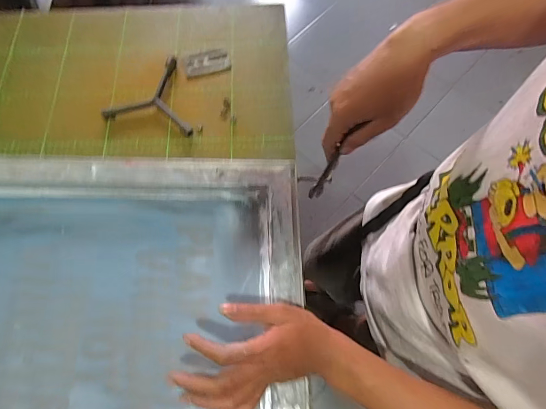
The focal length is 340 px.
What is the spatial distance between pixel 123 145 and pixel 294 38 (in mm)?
1764

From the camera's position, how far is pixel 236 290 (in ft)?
1.484

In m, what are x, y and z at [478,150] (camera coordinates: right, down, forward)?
(0.175, -0.046, 0.308)

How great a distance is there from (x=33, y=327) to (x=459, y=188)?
50.7cm

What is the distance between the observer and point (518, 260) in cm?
25.1

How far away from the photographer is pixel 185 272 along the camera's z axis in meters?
0.453

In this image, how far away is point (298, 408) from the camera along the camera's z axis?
386 millimetres

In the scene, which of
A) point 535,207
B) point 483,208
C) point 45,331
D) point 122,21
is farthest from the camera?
point 122,21

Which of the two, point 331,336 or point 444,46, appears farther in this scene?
point 331,336

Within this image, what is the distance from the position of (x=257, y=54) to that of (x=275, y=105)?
0.117 m

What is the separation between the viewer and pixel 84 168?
1.531ft

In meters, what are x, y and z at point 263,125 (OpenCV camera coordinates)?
(-0.017, -0.127, 0.559)

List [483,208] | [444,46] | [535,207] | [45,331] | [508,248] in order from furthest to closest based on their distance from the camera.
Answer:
[45,331]
[444,46]
[483,208]
[508,248]
[535,207]

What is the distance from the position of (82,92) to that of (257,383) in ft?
1.806

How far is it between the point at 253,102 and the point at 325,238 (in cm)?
33.7

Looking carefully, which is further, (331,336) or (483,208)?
(331,336)

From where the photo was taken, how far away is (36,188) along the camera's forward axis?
473 millimetres

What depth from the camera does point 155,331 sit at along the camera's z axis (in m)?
0.422

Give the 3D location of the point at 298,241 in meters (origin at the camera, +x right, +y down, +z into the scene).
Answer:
(0.034, 0.052, 0.477)

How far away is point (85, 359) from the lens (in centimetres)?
39.7

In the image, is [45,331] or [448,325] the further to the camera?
[45,331]

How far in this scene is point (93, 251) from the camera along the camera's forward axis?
44.6 cm

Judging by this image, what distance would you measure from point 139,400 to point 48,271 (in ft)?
0.677
